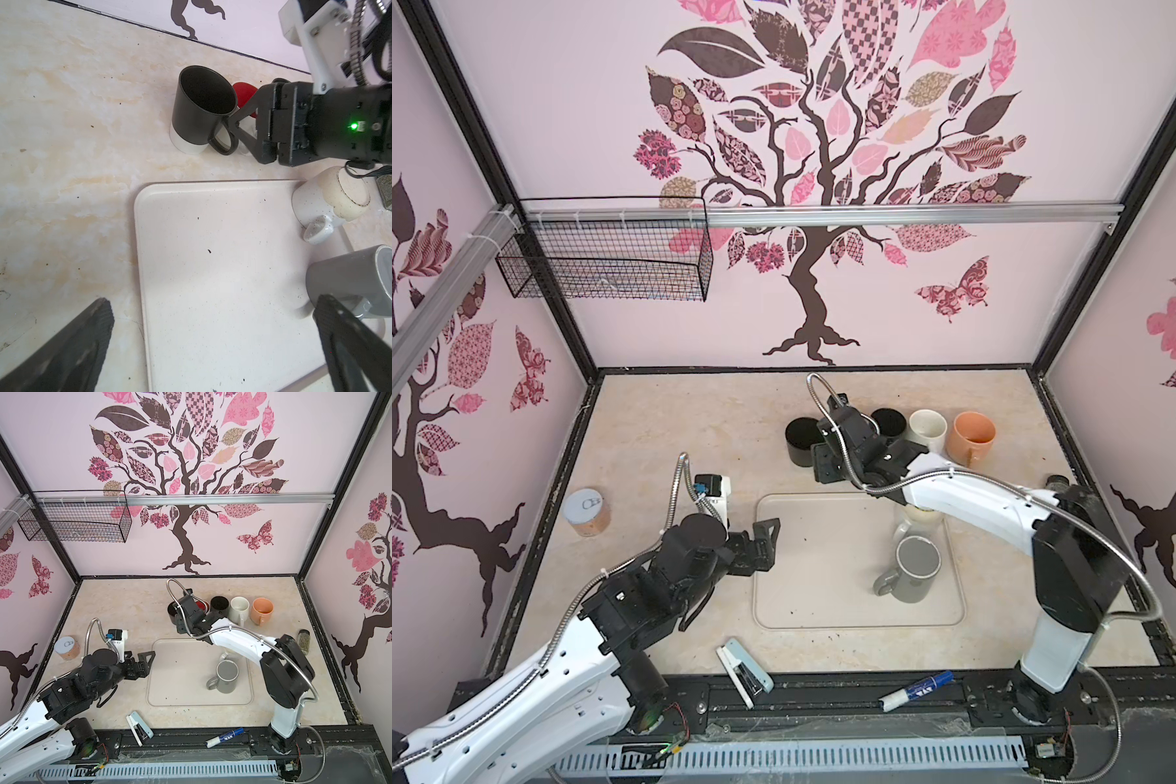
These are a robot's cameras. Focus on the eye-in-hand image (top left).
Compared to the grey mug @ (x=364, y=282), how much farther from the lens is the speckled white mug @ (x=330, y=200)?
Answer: 6.9 cm
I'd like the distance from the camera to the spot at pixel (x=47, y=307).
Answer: 23.7 cm
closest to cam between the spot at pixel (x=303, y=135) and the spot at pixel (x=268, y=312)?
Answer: the spot at pixel (x=303, y=135)
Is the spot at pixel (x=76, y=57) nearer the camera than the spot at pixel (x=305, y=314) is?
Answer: no
